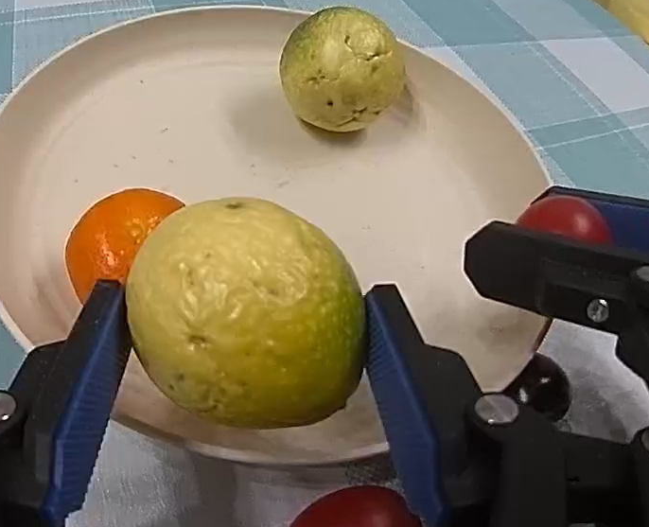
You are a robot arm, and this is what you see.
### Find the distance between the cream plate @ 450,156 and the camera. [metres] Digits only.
0.267

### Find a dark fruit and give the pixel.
541,385

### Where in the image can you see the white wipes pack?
Not in view.

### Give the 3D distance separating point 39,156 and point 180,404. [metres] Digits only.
0.138

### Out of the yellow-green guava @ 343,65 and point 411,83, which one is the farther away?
point 411,83

